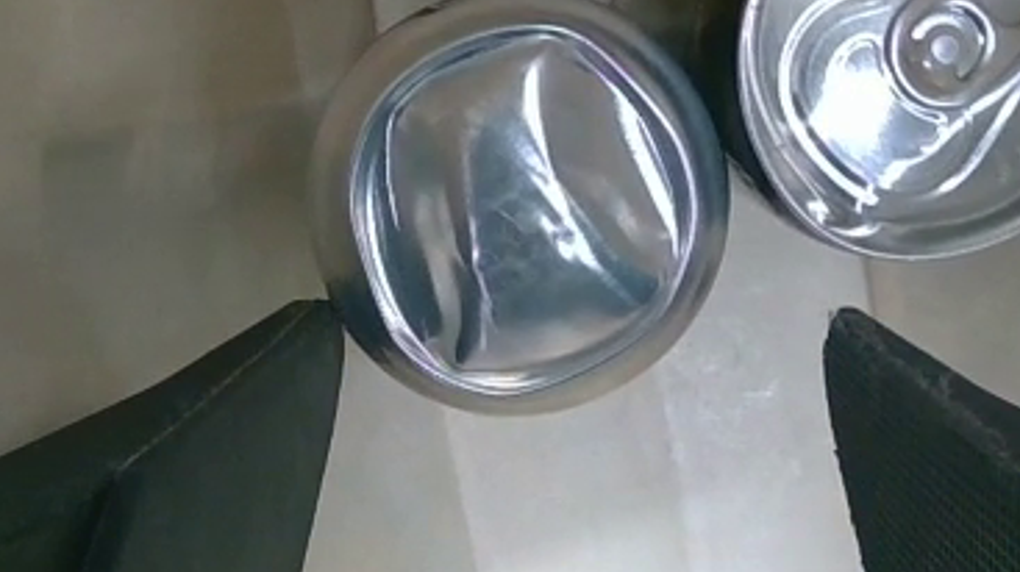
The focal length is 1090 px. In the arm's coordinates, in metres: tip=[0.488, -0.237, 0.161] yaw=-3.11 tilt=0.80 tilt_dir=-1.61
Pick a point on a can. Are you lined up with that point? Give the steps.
Can: pixel (904, 31)
Where the gripper would land, going straight down: (574, 325)
Error right in the image ≈ 0.040 m
Error up in the image ≈ 0.040 m
Image right, in the arm's axes = (cos(yaw), sin(yaw)) = (cos(-3.11), sin(-3.11)) = (-1.000, -0.032)
Image up, in the arm's axes = (-sin(yaw), cos(yaw)) = (0.032, -1.000)
Move = error right × image right + error up × image up = 0.040 × (-1.000, -0.032) + 0.040 × (0.032, -1.000) = (-0.039, -0.041) m
Target = tip + move = (0.488, -0.237) + (-0.039, -0.041) = (0.449, -0.278) m
Distance to move = √((-0.039)² + (-0.041)²) = 0.057 m
Lined up (within 0.02 m)? 0.057 ≥ 0.02, so no
